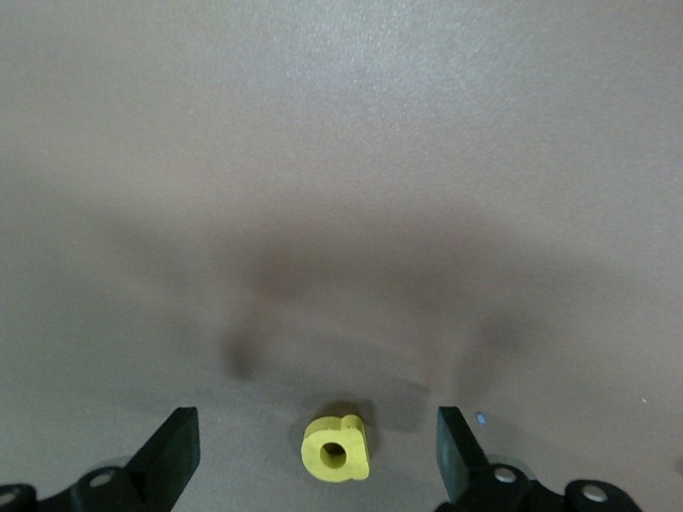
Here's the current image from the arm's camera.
What's the camera's distance to pixel (522, 424)?
[A] 12 inches
[B] 9 inches
[C] 6 inches
[D] 4 inches
-> C
Please tell me the depth of pixel (126, 210) as seen from the camera.
[A] 12 inches
[B] 6 inches
-> B
Tell me the distance from the viewpoint to pixel (9, 181).
[A] 4 inches
[B] 6 inches
[C] 3 inches
-> B
How far apart are pixel (320, 75) and pixel (9, 181) in real space, point to point?
[A] 2 inches
[B] 5 inches
[C] 3 inches
[D] 1 inch
-> B
Could you work out the distance between pixel (531, 340) and pixel (126, 210)?
[A] 6 inches
[B] 11 inches
-> A
Could you work out the distance between pixel (190, 19) and pixel (522, 424)?
[A] 12 inches
[B] 7 inches
-> B
Need to know if pixel (320, 75) is further from the camera than pixel (524, 437).
[A] No
[B] Yes
-> A
